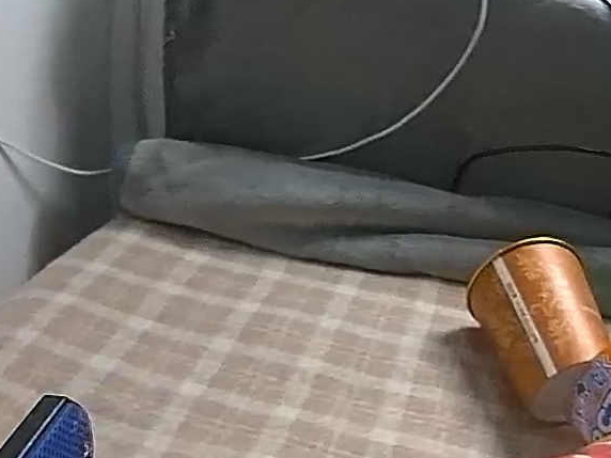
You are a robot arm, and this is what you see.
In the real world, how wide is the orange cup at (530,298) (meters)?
About 0.057 m

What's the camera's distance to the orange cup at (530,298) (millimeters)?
About 326 mm

